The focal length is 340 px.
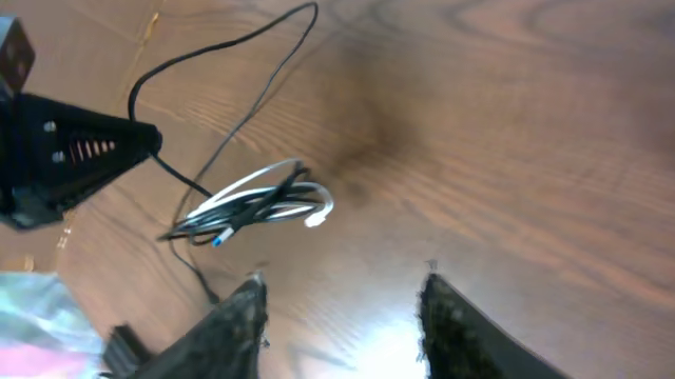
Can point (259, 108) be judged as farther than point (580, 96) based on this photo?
Yes

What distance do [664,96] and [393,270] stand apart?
11.52 inches

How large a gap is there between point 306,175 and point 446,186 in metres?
0.193

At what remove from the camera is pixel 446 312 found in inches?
3.00

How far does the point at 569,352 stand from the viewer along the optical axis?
0.290 m

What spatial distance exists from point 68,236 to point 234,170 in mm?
563

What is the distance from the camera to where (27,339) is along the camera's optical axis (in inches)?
33.09

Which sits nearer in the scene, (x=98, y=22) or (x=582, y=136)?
(x=582, y=136)

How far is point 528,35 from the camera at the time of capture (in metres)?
0.362

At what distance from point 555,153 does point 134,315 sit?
69.6 centimetres

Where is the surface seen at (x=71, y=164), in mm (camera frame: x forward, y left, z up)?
(209, 162, 14)

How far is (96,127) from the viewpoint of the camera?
0.228 m

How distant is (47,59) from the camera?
697 millimetres

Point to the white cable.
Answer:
(264, 173)

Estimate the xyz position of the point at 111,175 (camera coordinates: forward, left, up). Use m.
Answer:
(0.234, 0.153, 0.009)

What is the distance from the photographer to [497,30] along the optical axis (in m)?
0.381

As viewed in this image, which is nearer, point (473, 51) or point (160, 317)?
point (473, 51)

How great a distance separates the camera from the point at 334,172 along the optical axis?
454mm
